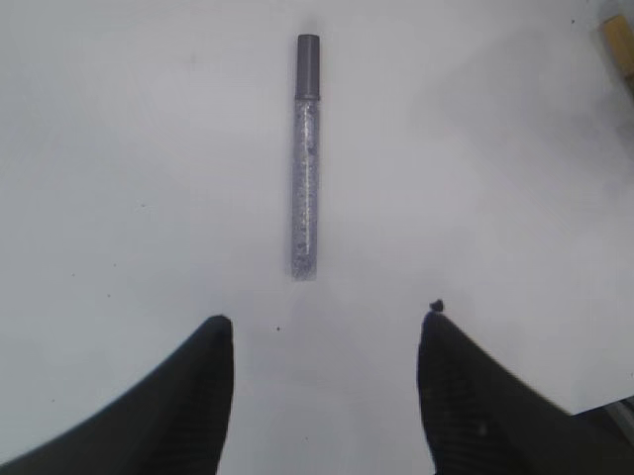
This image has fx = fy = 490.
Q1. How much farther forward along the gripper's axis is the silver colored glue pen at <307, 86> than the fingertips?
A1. Approx. 6.3 in

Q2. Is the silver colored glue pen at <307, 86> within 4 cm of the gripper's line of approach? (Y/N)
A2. N

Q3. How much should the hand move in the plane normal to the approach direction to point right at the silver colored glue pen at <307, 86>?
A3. Left by 0.4 in and up by 2.0 in

